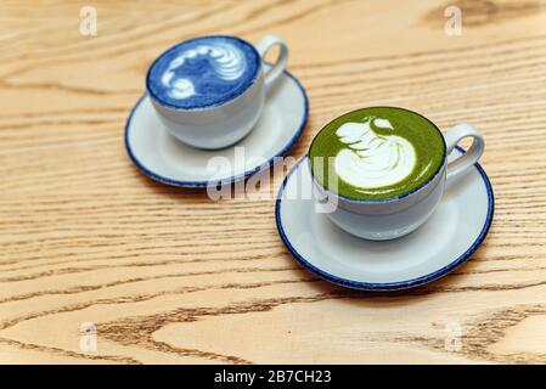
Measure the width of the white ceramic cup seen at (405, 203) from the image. 4.4 in
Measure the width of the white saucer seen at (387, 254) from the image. 5.7 in
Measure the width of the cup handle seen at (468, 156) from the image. 1.1 in
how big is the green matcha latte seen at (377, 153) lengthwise 3.7 in
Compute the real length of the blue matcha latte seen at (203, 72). 3.7 in
